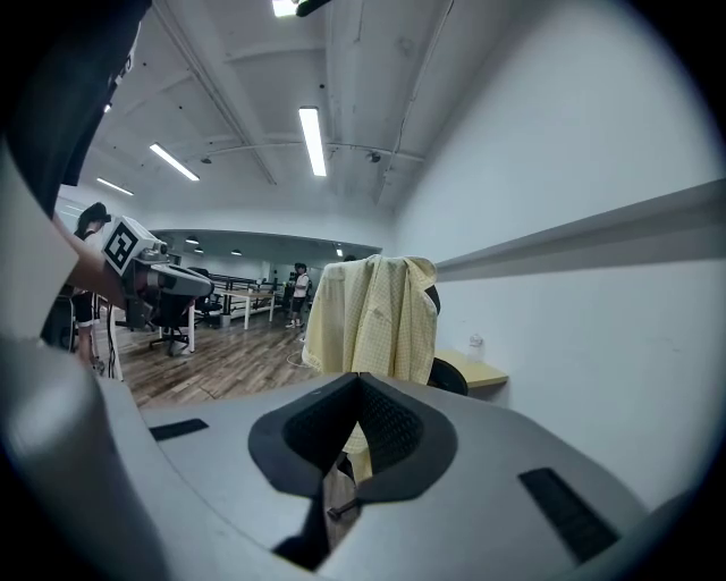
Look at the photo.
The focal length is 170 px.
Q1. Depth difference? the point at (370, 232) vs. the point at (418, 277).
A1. 3.40 meters.

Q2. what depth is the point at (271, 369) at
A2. 1.98 meters.

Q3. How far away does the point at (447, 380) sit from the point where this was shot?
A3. 0.28 meters.

